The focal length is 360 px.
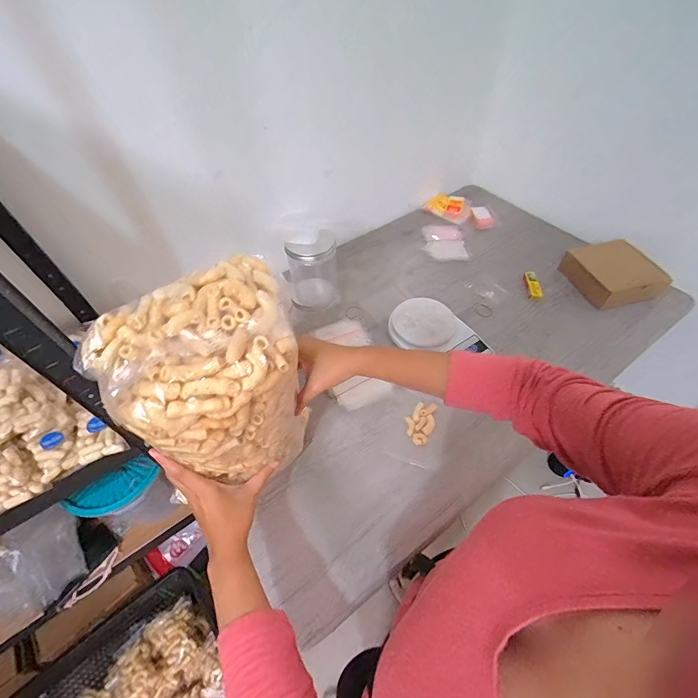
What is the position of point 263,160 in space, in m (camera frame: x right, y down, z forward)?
(-0.172, -0.380, 0.718)

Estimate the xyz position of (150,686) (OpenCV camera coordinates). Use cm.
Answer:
(-49.3, 83.6, 88.5)

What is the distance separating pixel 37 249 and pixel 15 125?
0.620ft

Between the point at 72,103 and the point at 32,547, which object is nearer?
the point at 72,103

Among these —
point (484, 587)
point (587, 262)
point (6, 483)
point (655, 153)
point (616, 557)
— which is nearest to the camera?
point (616, 557)

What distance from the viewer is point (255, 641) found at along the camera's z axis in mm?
327

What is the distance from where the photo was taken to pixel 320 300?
2.391 ft

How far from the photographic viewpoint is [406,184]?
117.1cm

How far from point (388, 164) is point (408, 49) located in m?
0.41

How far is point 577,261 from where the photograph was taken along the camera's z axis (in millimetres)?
860

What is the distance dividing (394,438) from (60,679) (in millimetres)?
1184

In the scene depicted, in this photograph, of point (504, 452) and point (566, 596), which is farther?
point (504, 452)

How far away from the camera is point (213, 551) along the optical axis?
0.40m

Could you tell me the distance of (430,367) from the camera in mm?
425

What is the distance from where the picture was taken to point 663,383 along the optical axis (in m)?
1.06

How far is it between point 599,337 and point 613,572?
102.5 centimetres

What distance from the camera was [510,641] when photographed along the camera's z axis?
0.21 meters

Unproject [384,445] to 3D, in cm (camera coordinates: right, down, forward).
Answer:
(6.6, 17.8, 66.1)

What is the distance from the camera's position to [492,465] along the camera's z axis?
675mm

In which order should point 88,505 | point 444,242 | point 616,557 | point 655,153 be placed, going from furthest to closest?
point 444,242 > point 88,505 > point 655,153 > point 616,557

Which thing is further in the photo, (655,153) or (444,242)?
(444,242)

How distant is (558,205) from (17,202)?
112.7cm

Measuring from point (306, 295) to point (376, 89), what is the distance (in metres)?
0.61
